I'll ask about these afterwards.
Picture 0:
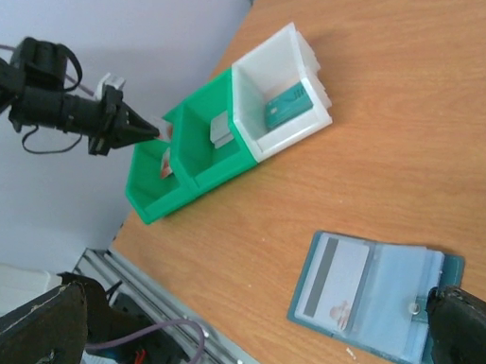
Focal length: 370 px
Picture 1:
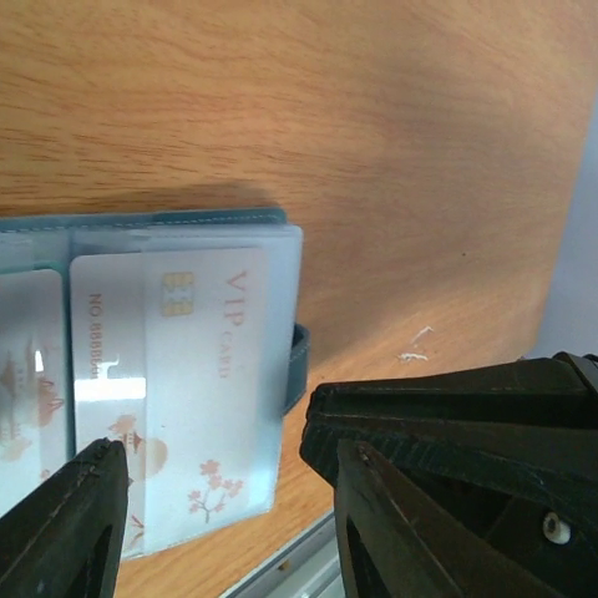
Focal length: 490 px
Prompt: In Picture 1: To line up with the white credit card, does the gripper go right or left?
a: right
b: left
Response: b

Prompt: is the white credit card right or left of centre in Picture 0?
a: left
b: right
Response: b

